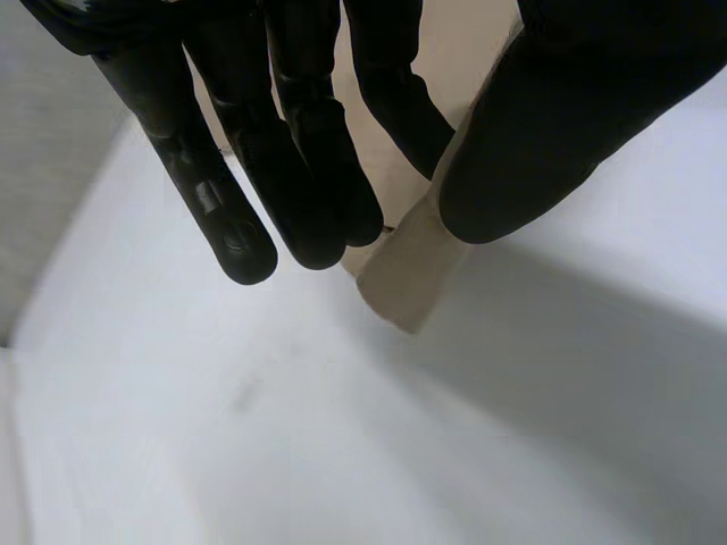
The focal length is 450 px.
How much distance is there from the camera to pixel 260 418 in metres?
0.280

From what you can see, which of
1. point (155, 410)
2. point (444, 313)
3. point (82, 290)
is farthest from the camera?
point (82, 290)

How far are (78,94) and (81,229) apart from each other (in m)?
0.197

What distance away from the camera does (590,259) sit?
0.189 meters

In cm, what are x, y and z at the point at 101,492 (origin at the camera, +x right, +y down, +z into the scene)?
(-21.9, 18.1, 36.9)

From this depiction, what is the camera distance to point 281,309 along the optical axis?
30.3cm

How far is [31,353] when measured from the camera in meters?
0.611

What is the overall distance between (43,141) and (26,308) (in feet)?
0.859

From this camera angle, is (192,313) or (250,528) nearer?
(250,528)

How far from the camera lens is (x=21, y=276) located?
2.239 ft

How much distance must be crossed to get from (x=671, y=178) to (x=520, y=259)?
0.220 ft

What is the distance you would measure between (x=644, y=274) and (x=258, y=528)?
0.774 ft

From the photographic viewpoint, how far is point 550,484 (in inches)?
6.73

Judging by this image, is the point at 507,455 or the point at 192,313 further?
the point at 192,313

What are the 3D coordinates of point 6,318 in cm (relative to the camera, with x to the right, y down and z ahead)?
(-55.9, 6.6, 69.0)

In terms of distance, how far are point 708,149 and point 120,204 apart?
0.610 metres

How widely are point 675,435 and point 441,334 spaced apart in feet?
0.332

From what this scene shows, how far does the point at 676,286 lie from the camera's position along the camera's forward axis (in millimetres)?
168

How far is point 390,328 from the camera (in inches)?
9.52

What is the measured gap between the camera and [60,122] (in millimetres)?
643

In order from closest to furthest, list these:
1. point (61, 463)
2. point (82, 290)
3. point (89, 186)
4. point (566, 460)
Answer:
1. point (566, 460)
2. point (61, 463)
3. point (82, 290)
4. point (89, 186)

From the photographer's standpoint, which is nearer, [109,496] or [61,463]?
[109,496]

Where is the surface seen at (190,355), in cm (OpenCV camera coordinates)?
(-13.8, 6.3, 35.3)
